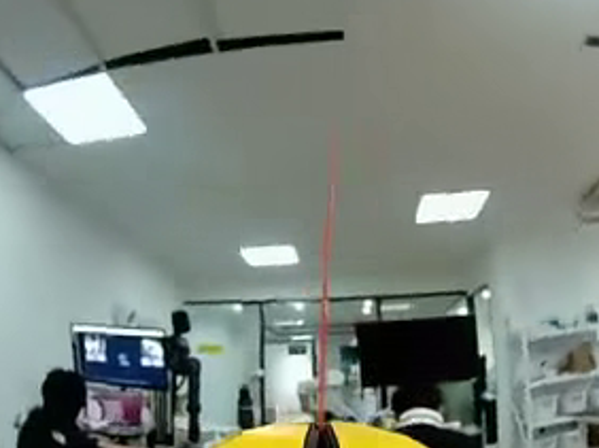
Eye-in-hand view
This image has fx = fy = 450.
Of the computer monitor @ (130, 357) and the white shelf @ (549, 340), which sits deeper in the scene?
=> Looking at the computer monitor @ (130, 357) and the white shelf @ (549, 340), the one further back is the white shelf.
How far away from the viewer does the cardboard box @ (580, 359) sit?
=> From the lens, the cardboard box @ (580, 359) is about 3.851 meters away.
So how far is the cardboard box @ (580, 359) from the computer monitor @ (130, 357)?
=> From the cardboard box @ (580, 359) to the computer monitor @ (130, 357) it is 4.054 meters.
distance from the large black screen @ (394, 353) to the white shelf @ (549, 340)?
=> The segment joining the large black screen @ (394, 353) and the white shelf @ (549, 340) has a length of 2.863 meters.
